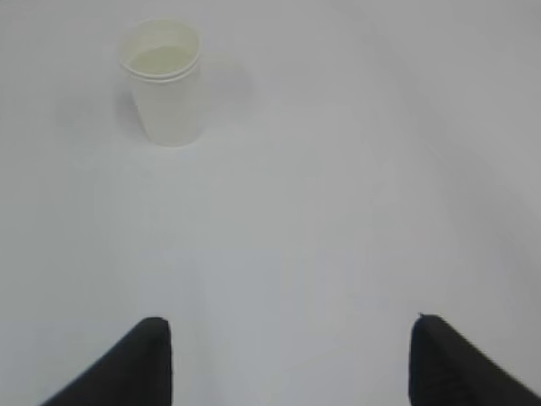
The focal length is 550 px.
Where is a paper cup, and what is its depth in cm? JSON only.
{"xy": [160, 51], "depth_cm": 46.0}
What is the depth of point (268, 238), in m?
0.426
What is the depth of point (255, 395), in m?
0.349
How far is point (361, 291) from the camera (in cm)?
39.8
